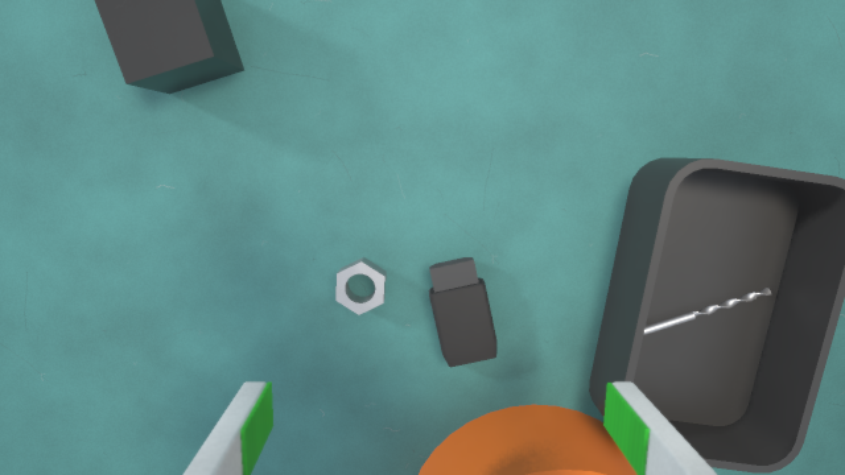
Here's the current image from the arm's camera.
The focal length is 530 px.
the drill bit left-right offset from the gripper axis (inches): right 4
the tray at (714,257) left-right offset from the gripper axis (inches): right 5
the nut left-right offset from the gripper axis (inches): left 1
